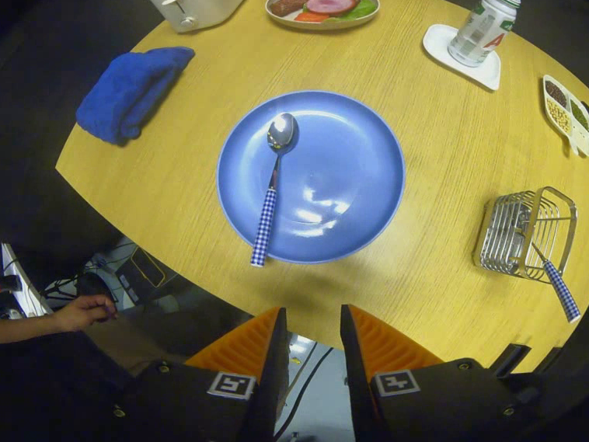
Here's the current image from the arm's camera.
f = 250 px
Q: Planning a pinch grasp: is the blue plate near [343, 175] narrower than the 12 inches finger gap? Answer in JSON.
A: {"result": true}
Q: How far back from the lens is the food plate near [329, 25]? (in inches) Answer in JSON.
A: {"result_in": 11.5}
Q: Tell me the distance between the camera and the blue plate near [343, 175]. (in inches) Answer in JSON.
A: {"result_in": 11.1}
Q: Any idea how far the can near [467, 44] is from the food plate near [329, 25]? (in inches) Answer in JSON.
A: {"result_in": 8.5}
